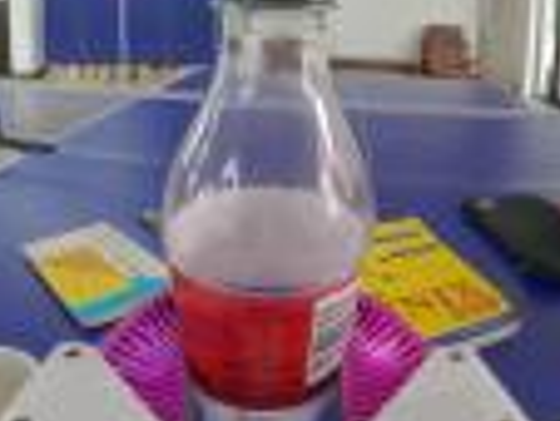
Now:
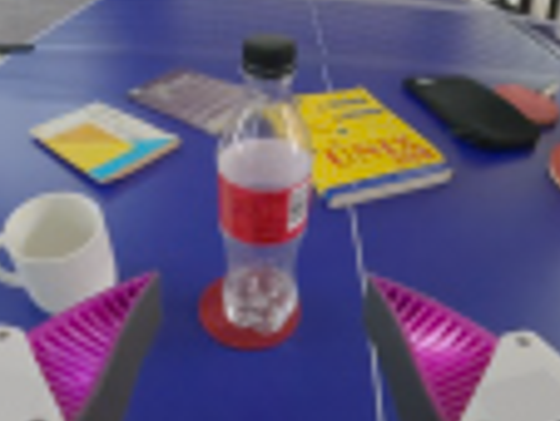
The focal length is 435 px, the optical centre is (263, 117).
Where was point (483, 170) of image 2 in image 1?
[554, 311]
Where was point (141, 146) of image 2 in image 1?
[140, 284]
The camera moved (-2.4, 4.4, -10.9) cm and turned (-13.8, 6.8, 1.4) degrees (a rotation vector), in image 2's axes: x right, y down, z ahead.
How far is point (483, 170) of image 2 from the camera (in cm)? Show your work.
In image 1: (554, 311)
Lens distortion: too large to triangulate
Depth by eye ~ 56.6 cm
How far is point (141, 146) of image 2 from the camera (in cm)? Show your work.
In image 1: (140, 284)
Lens distortion: too large to triangulate
Depth by eye ~ 58.2 cm
